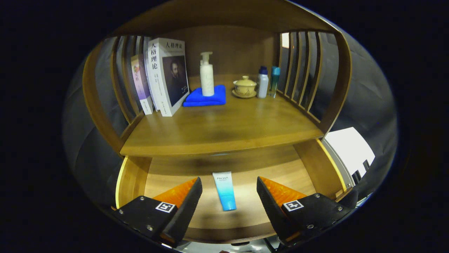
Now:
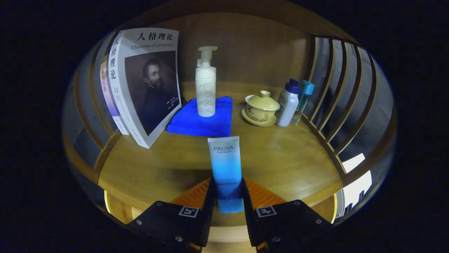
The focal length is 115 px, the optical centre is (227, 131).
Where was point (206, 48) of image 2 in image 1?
[205, 53]
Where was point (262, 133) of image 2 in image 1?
[248, 103]
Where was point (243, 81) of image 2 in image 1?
[231, 73]
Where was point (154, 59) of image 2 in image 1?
[175, 60]
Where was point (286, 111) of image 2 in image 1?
[261, 86]
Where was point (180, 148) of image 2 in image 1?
[194, 113]
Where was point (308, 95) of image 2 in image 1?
[276, 75]
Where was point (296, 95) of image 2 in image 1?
[266, 75]
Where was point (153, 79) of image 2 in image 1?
[175, 72]
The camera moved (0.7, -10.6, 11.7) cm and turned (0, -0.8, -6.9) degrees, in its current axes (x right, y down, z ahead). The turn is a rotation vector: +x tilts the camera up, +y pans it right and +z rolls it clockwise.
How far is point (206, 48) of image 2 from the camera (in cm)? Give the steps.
Match in image 1: (205, 53)
Lens distortion: too large to triangulate
Depth by eye ~ 14.8 cm
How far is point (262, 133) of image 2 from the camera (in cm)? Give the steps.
Match in image 1: (248, 103)
Lens distortion: too large to triangulate
Depth by eye ~ 24.9 cm
